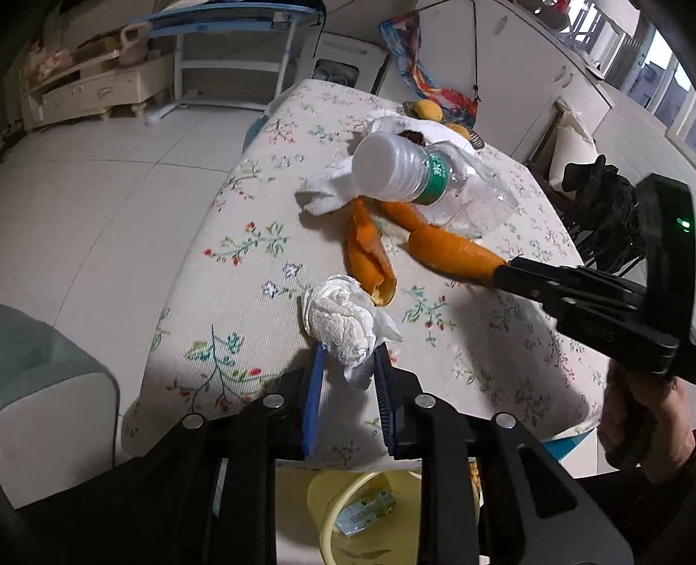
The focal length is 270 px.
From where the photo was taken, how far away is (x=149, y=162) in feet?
2.418

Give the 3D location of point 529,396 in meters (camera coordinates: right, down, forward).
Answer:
(0.135, 0.084, 0.150)

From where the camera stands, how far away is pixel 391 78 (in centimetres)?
91.8

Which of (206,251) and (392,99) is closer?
(206,251)

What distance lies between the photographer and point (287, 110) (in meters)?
0.264

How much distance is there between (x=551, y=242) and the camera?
0.300 m

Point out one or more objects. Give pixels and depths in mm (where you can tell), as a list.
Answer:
- yellow bin (348,517)
- crumpled white tissue (342,324): 122 mm
- flowered tabletop (244,278): 140 mm

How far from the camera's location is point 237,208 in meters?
0.165

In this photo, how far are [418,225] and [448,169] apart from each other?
0.180 feet

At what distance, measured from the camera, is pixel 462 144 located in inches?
9.24

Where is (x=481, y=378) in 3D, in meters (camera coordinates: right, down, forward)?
(0.087, 0.062, 0.149)

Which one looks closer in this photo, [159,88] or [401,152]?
[401,152]

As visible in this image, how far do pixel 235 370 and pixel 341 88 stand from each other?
17.33 inches

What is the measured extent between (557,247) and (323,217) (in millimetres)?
344

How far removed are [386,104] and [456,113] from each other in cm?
88.0

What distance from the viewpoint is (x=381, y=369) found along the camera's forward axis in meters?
0.101

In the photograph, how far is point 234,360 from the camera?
0.375 feet

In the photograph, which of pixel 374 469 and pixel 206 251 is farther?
pixel 206 251
